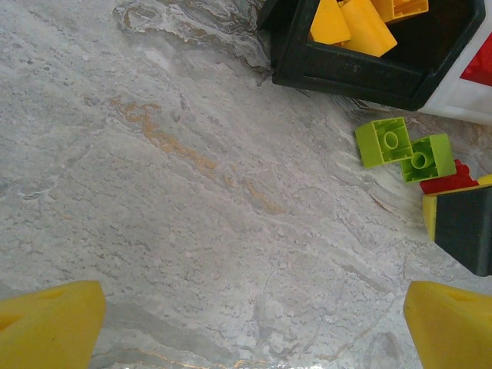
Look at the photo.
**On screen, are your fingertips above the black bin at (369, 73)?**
no

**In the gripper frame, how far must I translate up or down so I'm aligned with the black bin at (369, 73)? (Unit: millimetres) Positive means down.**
-53

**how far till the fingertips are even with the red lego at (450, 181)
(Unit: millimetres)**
140

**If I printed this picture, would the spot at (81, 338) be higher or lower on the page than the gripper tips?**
lower

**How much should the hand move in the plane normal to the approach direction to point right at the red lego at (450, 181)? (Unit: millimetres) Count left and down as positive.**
(-150, 24)

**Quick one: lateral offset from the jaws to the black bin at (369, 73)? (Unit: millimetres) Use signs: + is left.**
-75

